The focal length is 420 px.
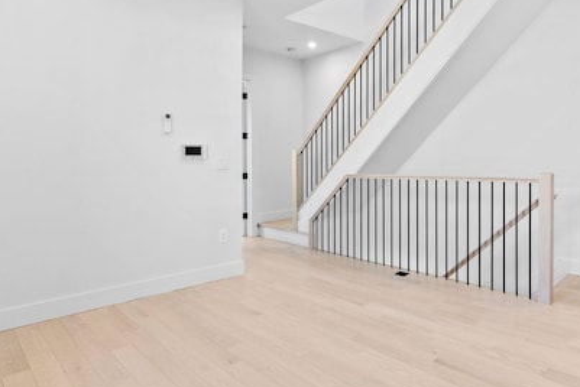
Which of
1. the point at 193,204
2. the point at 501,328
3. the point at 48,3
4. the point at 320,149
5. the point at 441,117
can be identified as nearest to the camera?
the point at 501,328

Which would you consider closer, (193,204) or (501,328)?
(501,328)

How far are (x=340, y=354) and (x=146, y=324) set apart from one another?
135 cm

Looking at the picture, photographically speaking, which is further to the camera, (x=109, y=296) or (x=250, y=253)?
(x=250, y=253)

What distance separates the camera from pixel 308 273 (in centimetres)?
405

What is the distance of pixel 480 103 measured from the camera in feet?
14.0

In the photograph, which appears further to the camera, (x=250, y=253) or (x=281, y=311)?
(x=250, y=253)

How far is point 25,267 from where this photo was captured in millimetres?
3060

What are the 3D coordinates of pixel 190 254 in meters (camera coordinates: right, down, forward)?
(-0.82, 0.51, 3.77)

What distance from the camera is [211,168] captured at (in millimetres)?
3851

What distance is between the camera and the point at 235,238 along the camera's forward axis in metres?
4.03

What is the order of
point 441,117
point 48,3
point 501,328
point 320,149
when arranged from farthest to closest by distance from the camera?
point 320,149
point 441,117
point 48,3
point 501,328

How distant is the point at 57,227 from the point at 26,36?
1.28 meters

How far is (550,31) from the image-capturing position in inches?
142

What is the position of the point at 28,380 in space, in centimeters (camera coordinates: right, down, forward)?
(-127, 92, 233)

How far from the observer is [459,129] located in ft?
14.8

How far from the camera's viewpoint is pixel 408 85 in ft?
12.8

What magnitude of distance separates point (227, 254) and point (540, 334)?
2.60 metres

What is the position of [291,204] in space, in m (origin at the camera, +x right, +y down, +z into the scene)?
(0.06, 0.16, 6.81)

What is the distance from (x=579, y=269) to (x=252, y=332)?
2.94m

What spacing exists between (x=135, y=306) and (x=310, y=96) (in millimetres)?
4355

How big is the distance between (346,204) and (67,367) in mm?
3382

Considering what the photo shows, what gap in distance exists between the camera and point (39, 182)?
3.08 metres
